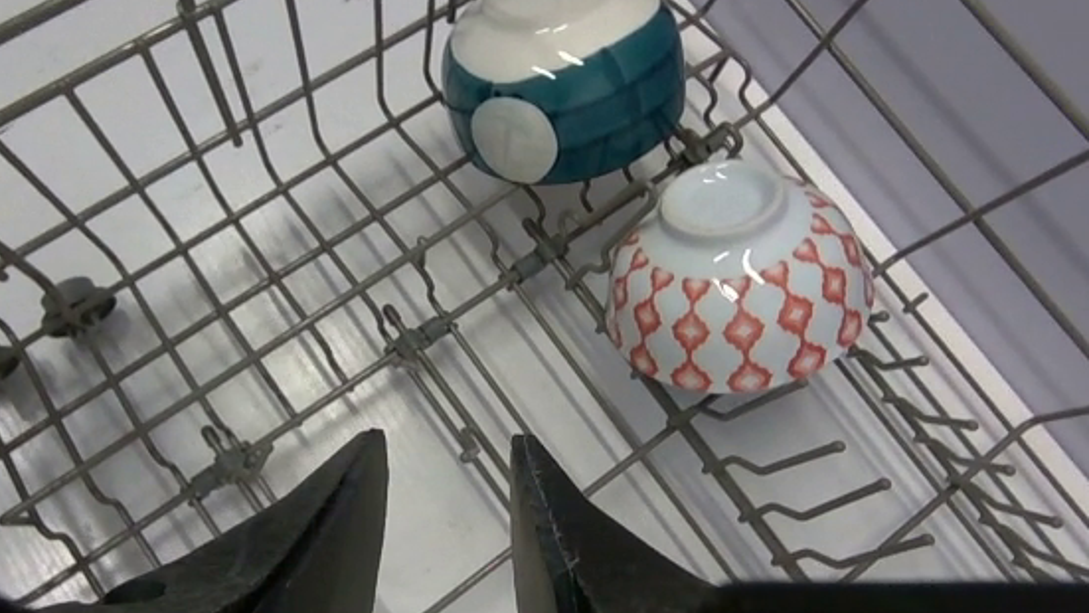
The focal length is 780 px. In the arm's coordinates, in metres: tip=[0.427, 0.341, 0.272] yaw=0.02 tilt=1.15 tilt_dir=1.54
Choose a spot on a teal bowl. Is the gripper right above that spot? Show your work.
Teal bowl: pixel (566, 72)
Going straight down, the gripper lands at: (404, 526)
Offset right in the picture ≈ 0.058 m
Offset up in the picture ≈ 0.175 m
Picture right, in the arm's axes = (cos(yaw), sin(yaw)) = (cos(0.02), sin(0.02)) = (1.000, 0.020)
Picture up, in the arm's axes = (-sin(yaw), cos(yaw)) = (-0.020, 1.000)
Move = offset right × picture right + offset up × picture up = 0.058 × (1.000, 0.020) + 0.175 × (-0.020, 1.000) = (0.055, 0.176) m
Goal = tip + move = (0.427, 0.341) + (0.055, 0.176) = (0.482, 0.517) m
Length of the move = √(0.055² + 0.176²) = 0.184 m
Lined up (within 0.02 m)? 0.184 ≥ 0.02, so no
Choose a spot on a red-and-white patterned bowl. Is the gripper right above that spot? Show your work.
Red-and-white patterned bowl: pixel (734, 299)
Going straight down, the gripper lands at: (404, 526)
Offset right in the picture ≈ 0.125 m
Offset up in the picture ≈ 0.082 m
Picture right, in the arm's axes = (cos(yaw), sin(yaw)) = (cos(0.02), sin(0.02)) = (1.000, 0.020)
Picture up, in the arm's axes = (-sin(yaw), cos(yaw)) = (-0.020, 1.000)
Move = offset right × picture right + offset up × picture up = 0.125 × (1.000, 0.020) + 0.082 × (-0.020, 1.000) = (0.123, 0.085) m
Goal = tip + move = (0.427, 0.341) + (0.123, 0.085) = (0.550, 0.426) m
Length of the move = √(0.123² + 0.085²) = 0.150 m
Lined up (within 0.02 m)? 0.150 ≥ 0.02, so no
